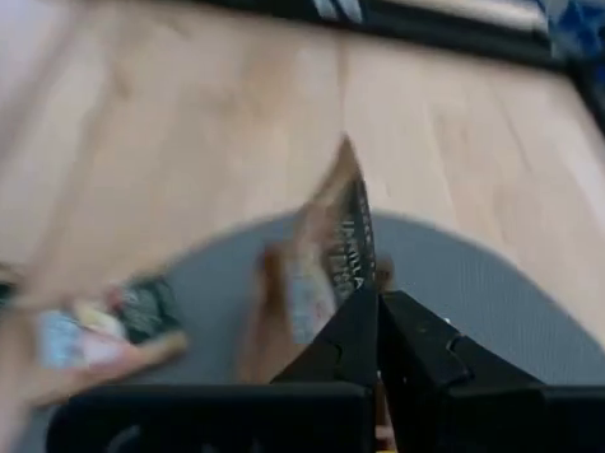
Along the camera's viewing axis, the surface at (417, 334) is 0.08 meters out.
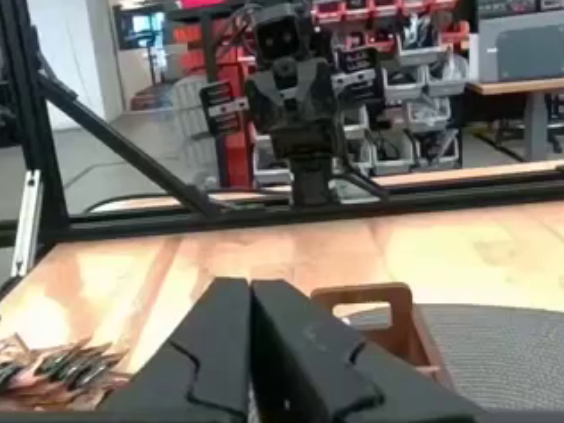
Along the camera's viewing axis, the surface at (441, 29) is 2.11 meters out.
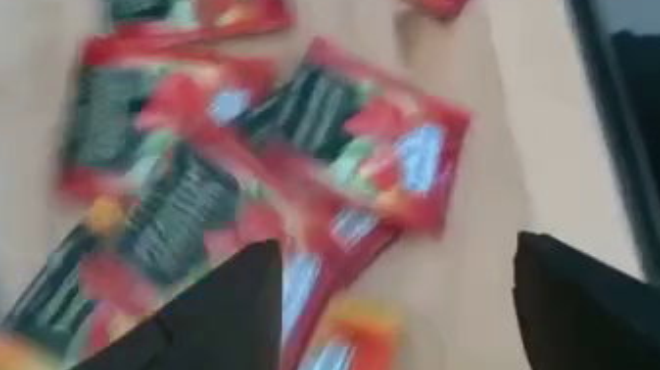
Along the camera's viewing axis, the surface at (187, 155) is 0.23 meters out.
